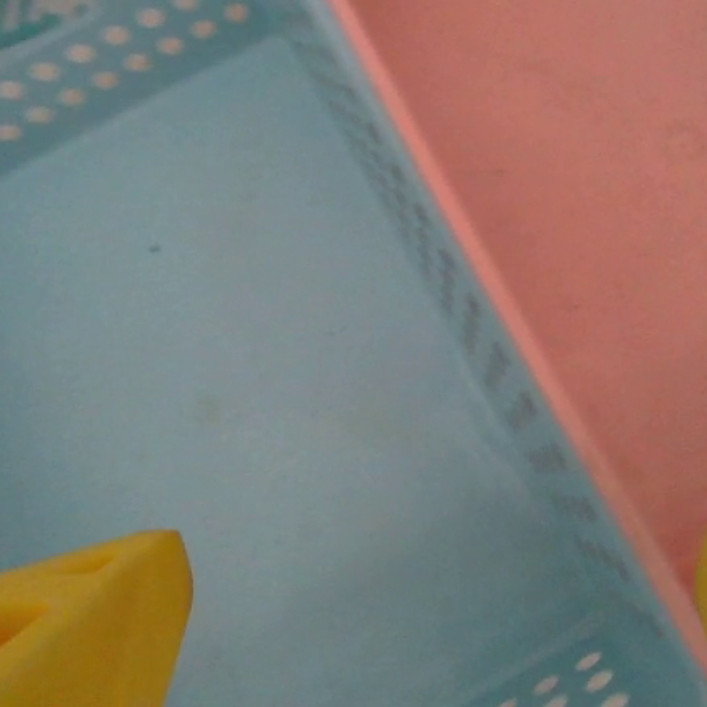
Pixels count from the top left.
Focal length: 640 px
1. If the camera turned away from the blue basket at (186, 335) by mistake, from which edge of the view would the blue basket at (186, 335) leave, right or left?
left
2. Suppose I mirror this picture across its vertical axis. Would the pink basket at (680, 139) then appear on the right or left?
left
3. For a person standing where the camera is and facing the same way, which hand, left or right, is nearer to the blue basket at (186, 335)?
left
